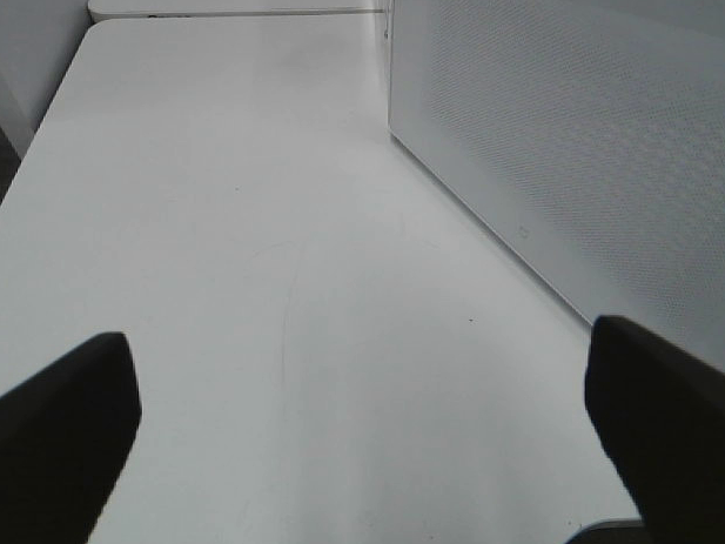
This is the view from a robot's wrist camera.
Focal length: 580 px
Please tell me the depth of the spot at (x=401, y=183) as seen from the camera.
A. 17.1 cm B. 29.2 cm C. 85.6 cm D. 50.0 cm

D

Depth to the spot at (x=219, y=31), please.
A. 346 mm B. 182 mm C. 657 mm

C

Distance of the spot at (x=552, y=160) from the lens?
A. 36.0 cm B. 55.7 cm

A

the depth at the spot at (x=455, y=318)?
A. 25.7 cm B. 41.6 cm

B

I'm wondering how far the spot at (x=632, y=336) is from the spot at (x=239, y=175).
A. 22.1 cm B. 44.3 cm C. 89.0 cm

B

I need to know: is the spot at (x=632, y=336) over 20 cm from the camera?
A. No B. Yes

A

